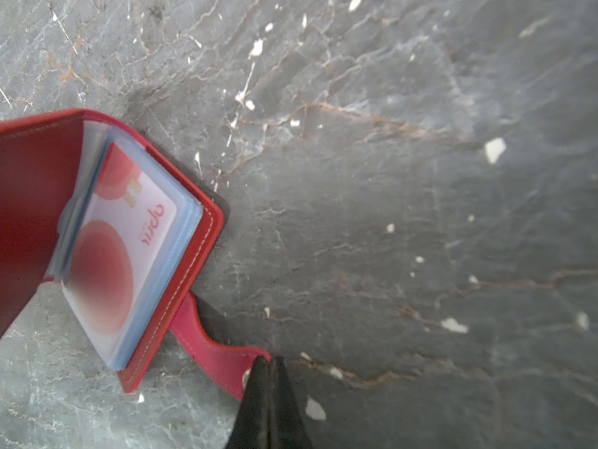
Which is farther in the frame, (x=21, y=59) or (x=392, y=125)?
(x=21, y=59)

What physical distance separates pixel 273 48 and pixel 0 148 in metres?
0.094

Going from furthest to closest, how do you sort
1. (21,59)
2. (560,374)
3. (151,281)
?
1. (21,59)
2. (151,281)
3. (560,374)

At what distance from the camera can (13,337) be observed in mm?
173

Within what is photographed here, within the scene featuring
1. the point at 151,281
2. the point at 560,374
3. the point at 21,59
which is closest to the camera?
the point at 560,374

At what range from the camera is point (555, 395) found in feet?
0.241

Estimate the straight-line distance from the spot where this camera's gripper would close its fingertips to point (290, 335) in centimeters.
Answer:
1.4

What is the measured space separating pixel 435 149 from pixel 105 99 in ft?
0.529

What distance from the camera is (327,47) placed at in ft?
0.291

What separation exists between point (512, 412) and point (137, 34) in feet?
0.657

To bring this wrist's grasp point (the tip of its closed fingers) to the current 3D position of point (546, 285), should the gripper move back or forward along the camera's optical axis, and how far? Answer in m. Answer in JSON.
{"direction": "back", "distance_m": 0.020}

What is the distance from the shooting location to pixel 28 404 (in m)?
0.168

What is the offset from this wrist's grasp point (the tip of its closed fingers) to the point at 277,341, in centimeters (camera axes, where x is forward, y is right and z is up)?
(0.5, 0.4, 0.7)

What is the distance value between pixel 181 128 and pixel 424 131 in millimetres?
98

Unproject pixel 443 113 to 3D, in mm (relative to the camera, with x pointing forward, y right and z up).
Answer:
(79, 41, 30)

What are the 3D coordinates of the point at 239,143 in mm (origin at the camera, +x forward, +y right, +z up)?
(101, -25, 31)

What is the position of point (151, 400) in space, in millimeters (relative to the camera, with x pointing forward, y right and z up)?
(122, -77, -86)

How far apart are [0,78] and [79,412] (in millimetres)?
239

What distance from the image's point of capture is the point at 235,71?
0.331 ft

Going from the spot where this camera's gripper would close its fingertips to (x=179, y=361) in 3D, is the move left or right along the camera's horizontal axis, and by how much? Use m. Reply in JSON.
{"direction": "left", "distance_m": 0.045}

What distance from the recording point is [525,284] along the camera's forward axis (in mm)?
75

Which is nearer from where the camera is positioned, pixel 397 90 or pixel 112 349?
pixel 397 90

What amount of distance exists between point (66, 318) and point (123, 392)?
6.4 centimetres

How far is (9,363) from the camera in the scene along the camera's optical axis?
177mm

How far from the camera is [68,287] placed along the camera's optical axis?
0.377 feet

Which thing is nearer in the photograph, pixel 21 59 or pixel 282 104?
pixel 282 104

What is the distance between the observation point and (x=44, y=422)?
160mm
